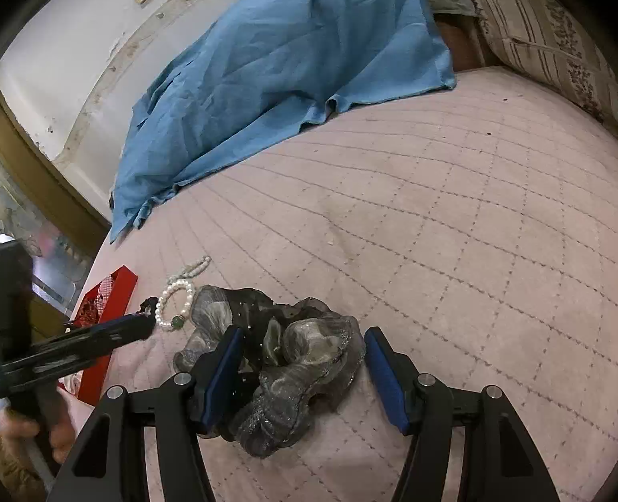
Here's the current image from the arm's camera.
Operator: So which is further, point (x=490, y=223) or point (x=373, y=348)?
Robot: Point (x=490, y=223), it's more distant.
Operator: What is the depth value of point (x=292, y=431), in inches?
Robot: It's 3.2 inches away.
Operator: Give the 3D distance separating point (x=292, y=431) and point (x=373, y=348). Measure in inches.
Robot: The distance is about 2.0 inches.
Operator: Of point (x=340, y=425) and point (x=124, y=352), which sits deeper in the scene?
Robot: Point (x=124, y=352) is further.
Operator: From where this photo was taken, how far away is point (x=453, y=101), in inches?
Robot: Looks like 9.6 inches.
